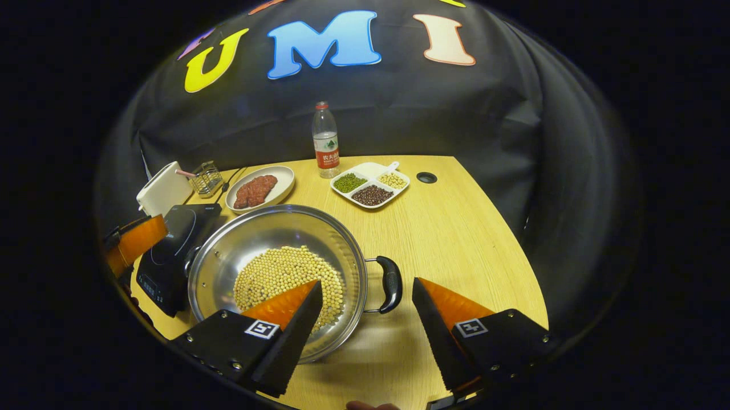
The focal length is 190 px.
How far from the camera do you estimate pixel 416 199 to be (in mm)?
391

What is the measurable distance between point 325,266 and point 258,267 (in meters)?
0.122

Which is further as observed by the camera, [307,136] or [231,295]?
[307,136]

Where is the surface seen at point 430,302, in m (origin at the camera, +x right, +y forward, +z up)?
(0.044, 0.104, -0.072)

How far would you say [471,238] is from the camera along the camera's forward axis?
294 mm

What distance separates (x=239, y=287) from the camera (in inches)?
8.75

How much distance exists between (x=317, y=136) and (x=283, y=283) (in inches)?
14.48

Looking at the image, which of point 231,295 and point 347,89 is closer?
point 231,295

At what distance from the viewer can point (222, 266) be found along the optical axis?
0.738 ft

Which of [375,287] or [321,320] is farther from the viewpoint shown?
[375,287]

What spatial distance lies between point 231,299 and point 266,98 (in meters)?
0.625

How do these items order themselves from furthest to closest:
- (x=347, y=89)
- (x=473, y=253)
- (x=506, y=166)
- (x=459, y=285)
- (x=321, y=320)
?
1. (x=506, y=166)
2. (x=347, y=89)
3. (x=473, y=253)
4. (x=459, y=285)
5. (x=321, y=320)

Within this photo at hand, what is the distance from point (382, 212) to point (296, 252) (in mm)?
187

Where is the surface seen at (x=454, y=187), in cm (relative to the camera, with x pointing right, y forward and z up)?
(22.3, 42.0, 6.3)

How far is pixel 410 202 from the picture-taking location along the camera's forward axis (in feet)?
1.264

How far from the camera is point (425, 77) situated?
1.233 ft

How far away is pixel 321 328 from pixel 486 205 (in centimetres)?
42.0

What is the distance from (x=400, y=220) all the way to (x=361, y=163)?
11.00 inches

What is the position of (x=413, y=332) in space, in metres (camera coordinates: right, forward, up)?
(0.061, 0.180, -0.181)

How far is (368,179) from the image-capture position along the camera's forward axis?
0.444m

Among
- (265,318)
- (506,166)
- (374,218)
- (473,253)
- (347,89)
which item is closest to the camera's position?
(265,318)

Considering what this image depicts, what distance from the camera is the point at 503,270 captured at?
0.231m

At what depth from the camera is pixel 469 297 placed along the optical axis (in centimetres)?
20.9
